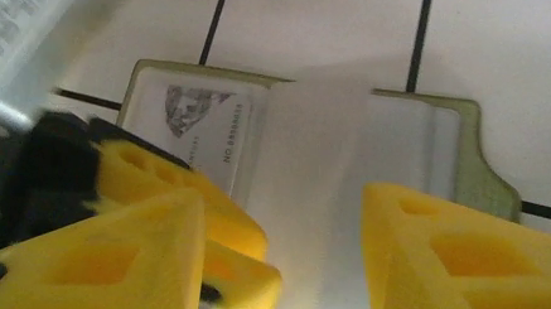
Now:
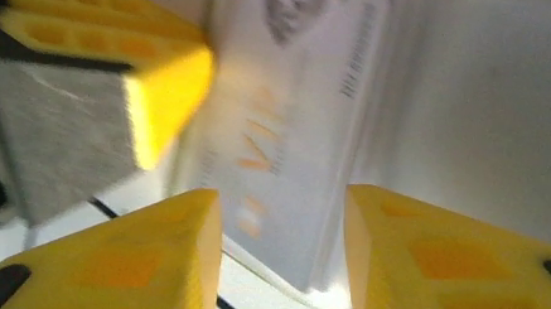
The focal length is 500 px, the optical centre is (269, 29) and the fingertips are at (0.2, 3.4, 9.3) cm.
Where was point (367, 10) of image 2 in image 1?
[238, 109]
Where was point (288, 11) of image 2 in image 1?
[184, 114]
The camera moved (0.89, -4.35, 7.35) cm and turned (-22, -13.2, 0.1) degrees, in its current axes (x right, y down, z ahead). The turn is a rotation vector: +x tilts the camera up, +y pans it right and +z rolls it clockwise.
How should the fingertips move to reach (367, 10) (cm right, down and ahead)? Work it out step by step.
In image 1: (238, 109)
Lens distortion: small
Without the rotation = (238, 109) rotated by (22, 13.2, -0.1) degrees = (356, -87)
Parallax in y = -87 - 10 = -97 px
Pixels from centre = -87 - 29 = -116 px
Depth = (focal length × move down - pixels from centre × move ahead) / parallax = (500 × (-4.35) - (-116) × 7.35) / (-97) = (-2175 - (-852.6)) / (-97) = -1322.4 / (-97) = 13.6 cm
Right of the camera = (x - centre x) × depth / focal length = (367 - 269) × 13.6 / 500 = 2.7 cm
Down from the camera = (y - centre y) × depth / focal length = (10 - 29) × 13.6 / 500 = -0.5 cm
Offset = (right, down, depth) - fingertips = (2.7, -0.5, 13.6) - (0.2, 3.4, 9.3) = (2.5, -3.9, 4.3) cm
Between the fingers? no
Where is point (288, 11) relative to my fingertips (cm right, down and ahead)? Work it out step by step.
In image 1: (184, 114)
Lens distortion: small
Without the rotation = (184, 114) rotated by (22, 13.2, -0.1) degrees = (301, -81)
Parallax in y = -81 - 11 = -92 px
Pixels from centre = -81 - 29 = -110 px
Depth = (focal length × move down - pixels from centre × move ahead) / parallax = (500 × (-4.35) - (-110) × 7.35) / (-92) = (-2175 - (-808.5)) / (-92) = -1366.5 / (-92) = 14.9 cm
Right of the camera = (x - centre x) × depth / focal length = (288 - 269) × 14.9 / 500 = 0.6 cm
Down from the camera = (y - centre y) × depth / focal length = (11 - 29) × 14.9 / 500 = -0.5 cm
Offset = (right, down, depth) - fingertips = (0.6, -0.5, 14.9) - (0.2, 3.4, 9.3) = (0.4, -3.9, 5.6) cm
Between the fingers? no
